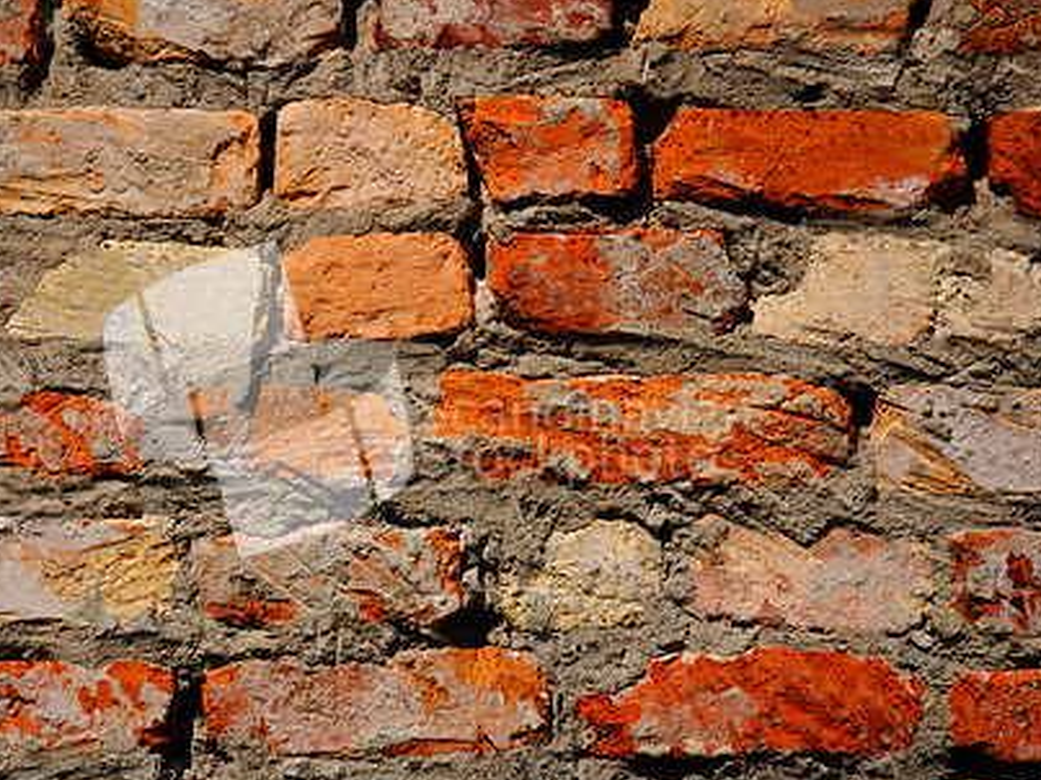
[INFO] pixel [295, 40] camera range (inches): 34.2
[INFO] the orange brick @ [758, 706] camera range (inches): 33.6
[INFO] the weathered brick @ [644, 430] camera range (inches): 33.9
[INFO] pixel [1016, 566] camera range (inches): 33.7
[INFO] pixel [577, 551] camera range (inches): 34.1
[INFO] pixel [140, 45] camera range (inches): 34.2
